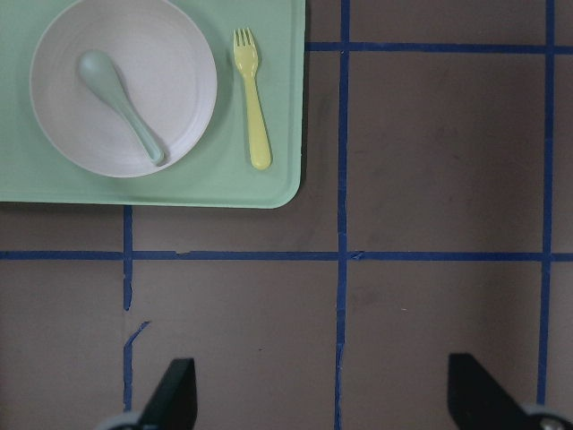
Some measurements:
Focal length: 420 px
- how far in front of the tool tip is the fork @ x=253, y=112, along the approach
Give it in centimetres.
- 31.7cm
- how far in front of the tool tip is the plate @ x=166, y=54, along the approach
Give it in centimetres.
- 32.7cm
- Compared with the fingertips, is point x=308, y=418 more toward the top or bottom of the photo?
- Bottom
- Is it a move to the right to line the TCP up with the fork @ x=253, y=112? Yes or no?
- No
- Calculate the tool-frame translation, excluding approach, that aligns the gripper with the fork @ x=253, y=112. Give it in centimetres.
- Left by 5.3cm / up by 14.1cm
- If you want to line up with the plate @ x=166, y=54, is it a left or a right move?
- Left
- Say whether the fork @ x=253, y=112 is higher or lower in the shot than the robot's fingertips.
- Higher
